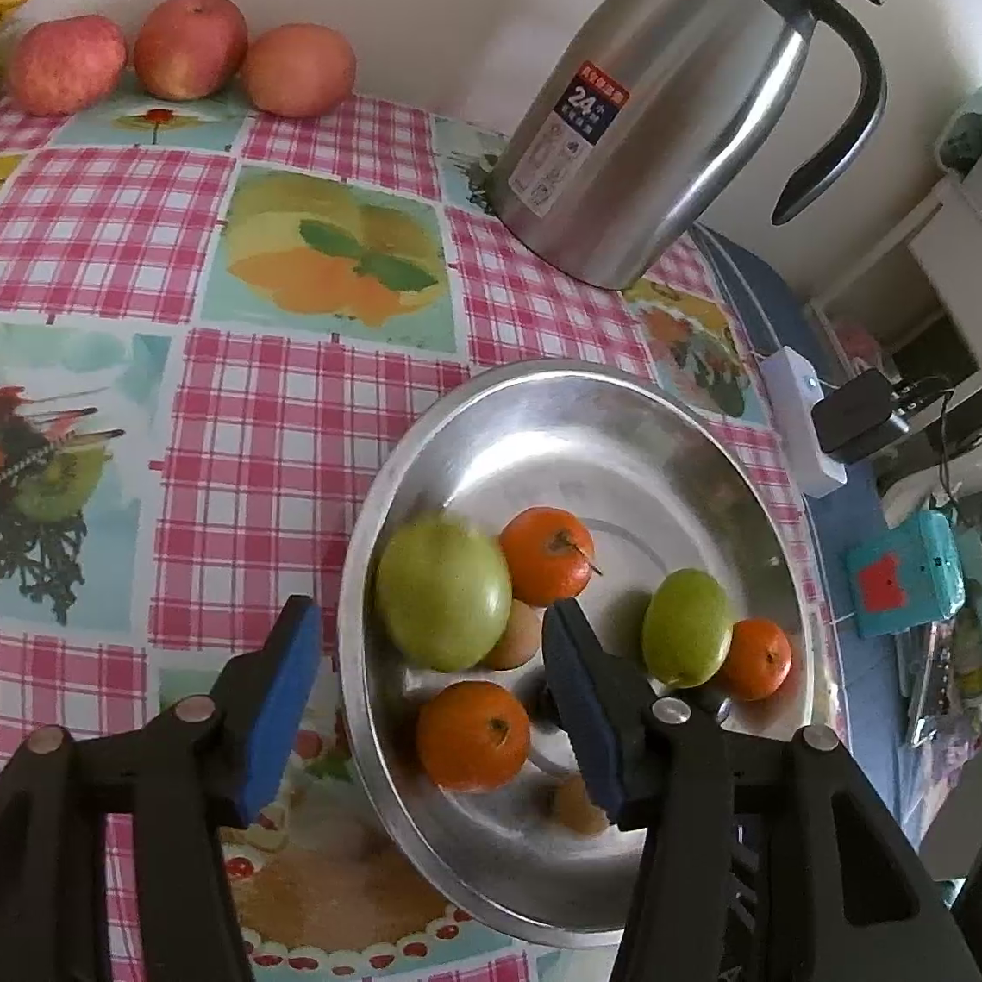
narrower than 80mm, the big green fruit?
[1] Yes
[2] No
Answer:
1
Between the big green fruit and the steel jug, which is further from where the shot was taken?
[1] the big green fruit
[2] the steel jug
Answer:
2
please estimate depth for the steel plate
[1] 212mm
[2] 105mm
[3] 26mm
[4] 52mm
Answer:
1
What is the Euclidean distance between the big green fruit at (441, 592) and the steel plate at (556, 390)?
[1] 65mm
[2] 23mm
[3] 39mm
[4] 108mm
Answer:
4
